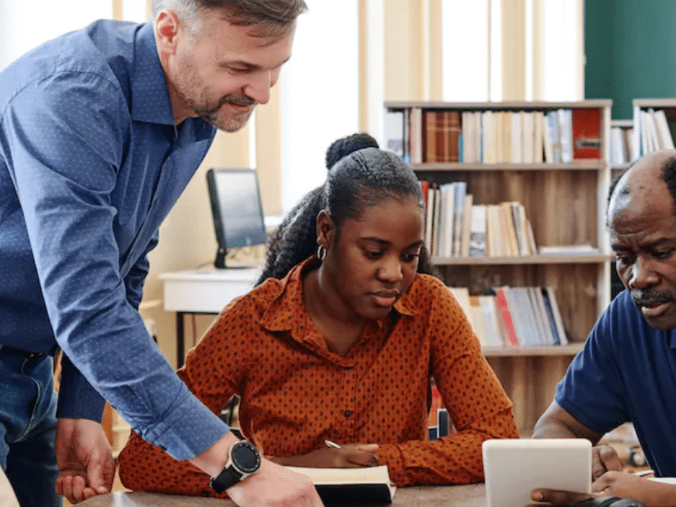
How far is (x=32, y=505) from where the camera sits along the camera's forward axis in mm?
1836

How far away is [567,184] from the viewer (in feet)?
15.0

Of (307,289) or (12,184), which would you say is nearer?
(12,184)

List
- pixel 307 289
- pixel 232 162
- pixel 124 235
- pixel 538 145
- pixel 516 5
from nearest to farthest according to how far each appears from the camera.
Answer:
pixel 124 235, pixel 307 289, pixel 538 145, pixel 232 162, pixel 516 5

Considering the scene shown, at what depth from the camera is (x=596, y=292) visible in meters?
4.63

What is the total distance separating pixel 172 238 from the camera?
521 cm

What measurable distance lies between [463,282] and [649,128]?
1030 millimetres

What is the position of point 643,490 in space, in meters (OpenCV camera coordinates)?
(0.42, 0.33, 1.47)

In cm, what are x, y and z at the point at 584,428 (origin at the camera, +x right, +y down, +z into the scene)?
(44, 32, 192)

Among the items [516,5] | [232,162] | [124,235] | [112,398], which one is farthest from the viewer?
[516,5]

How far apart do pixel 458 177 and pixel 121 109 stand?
3.17m

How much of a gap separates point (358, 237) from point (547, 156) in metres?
2.78

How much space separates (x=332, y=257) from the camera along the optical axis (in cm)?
190

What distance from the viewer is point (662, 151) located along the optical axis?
71.2 inches

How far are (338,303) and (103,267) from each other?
60cm

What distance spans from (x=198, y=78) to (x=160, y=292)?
3.59 metres

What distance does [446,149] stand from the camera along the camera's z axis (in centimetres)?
449

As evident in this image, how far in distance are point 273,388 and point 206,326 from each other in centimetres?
363

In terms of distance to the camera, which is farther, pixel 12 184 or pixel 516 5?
pixel 516 5

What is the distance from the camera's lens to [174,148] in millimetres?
1689

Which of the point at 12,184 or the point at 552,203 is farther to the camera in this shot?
the point at 552,203

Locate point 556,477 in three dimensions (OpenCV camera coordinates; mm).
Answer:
(285, 292, 1385)

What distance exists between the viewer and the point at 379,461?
1691 mm
